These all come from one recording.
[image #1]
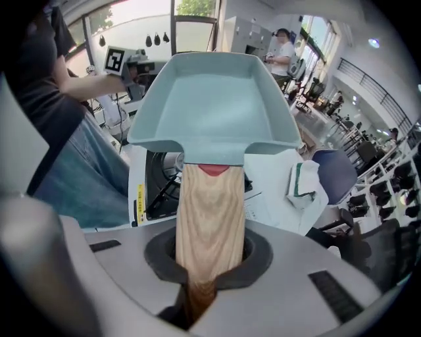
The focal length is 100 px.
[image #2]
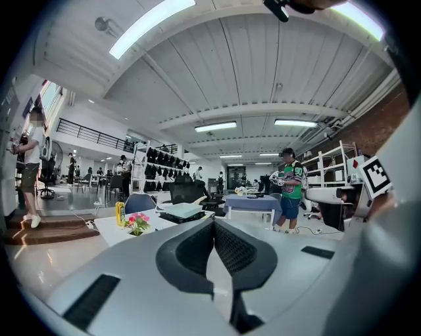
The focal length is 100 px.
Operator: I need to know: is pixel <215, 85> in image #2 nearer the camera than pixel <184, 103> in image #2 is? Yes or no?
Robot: Yes
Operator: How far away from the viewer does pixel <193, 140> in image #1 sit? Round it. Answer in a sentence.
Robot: It's about 8 centimeters away.
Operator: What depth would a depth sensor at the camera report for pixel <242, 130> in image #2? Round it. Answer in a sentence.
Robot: Pixel <242, 130> in image #2 sits about 333 centimeters away.
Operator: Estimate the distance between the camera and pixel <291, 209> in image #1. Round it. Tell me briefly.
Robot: 25 centimeters from the camera.
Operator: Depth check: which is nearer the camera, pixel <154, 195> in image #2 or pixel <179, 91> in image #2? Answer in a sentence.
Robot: Pixel <179, 91> in image #2 sits closer.
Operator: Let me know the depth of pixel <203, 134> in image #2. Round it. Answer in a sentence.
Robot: It's roughly 380 centimeters from the lens.
